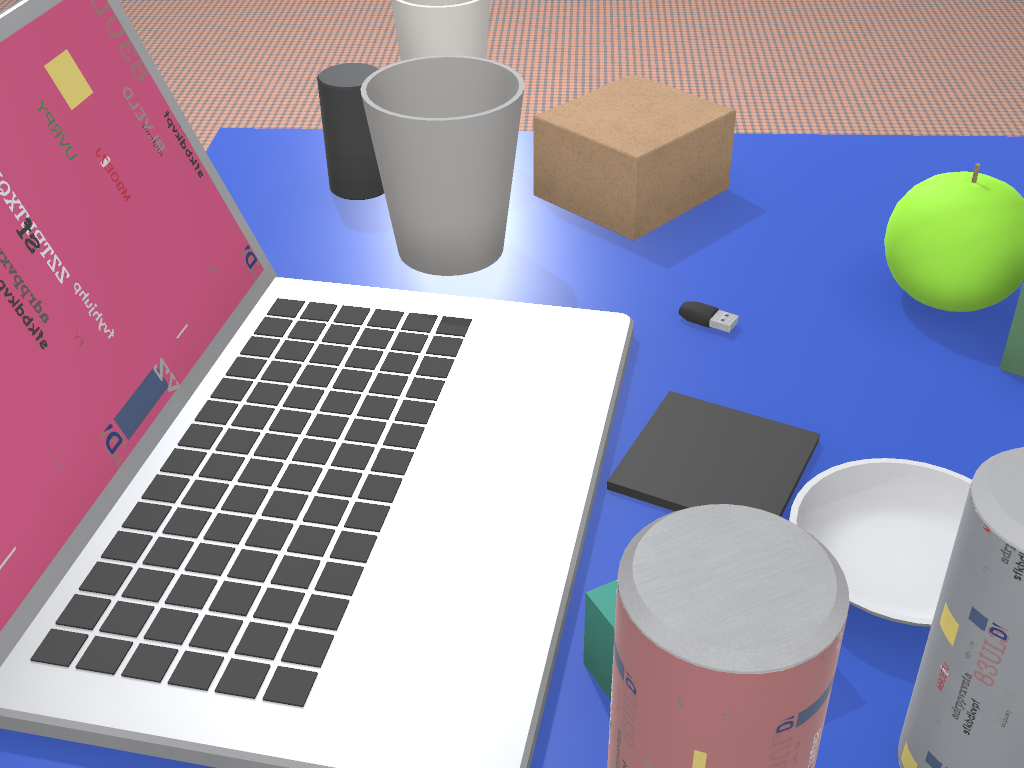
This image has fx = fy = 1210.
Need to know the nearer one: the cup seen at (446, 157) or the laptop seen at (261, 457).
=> The laptop
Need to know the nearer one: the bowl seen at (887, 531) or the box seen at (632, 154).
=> The bowl
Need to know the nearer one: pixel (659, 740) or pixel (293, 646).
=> Pixel (659, 740)
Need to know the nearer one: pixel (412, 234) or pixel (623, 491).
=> Pixel (623, 491)
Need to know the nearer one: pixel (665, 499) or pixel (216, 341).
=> Pixel (665, 499)
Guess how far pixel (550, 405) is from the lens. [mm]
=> Roughly 593 mm
